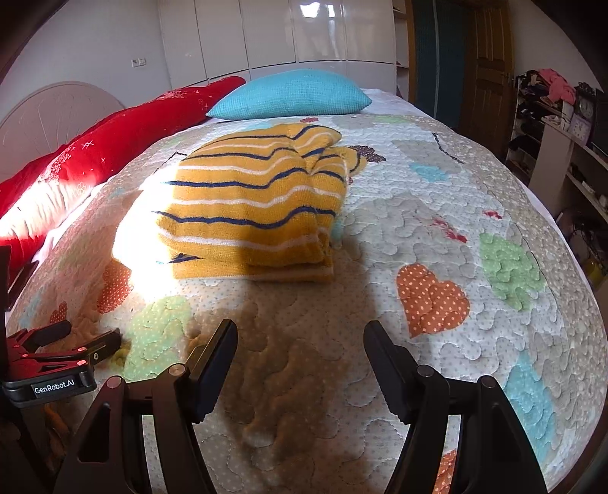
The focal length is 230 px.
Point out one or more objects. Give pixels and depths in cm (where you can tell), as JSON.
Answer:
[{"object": "sweater", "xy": [255, 205], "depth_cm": 17.3}, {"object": "wooden door", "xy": [486, 76]}, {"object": "long red pillow", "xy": [114, 152], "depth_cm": 44.7}, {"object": "teal pillow", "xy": [293, 95], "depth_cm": 48.2}]

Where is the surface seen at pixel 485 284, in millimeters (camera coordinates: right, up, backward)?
(148, -18, -142)

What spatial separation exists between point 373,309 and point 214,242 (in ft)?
0.385

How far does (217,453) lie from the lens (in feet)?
0.298

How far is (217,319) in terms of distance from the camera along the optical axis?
151mm

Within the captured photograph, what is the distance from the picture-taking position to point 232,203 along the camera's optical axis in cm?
17.7

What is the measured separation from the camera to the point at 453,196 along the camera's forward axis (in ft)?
0.738

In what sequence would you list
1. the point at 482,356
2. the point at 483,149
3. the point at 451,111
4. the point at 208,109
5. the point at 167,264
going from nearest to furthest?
the point at 482,356, the point at 167,264, the point at 483,149, the point at 208,109, the point at 451,111

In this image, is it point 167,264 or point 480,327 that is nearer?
point 480,327

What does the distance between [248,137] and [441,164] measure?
27.5 centimetres

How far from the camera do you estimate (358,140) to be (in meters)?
0.366

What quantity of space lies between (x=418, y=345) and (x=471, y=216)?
0.558 ft

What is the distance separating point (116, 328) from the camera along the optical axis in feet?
0.488

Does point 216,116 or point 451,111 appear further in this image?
point 451,111

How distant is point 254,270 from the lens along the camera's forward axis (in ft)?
0.536

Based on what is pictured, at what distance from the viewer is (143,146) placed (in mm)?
541

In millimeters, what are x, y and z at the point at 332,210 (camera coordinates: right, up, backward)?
(24, 38, -171)

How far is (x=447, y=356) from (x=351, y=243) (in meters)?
0.117
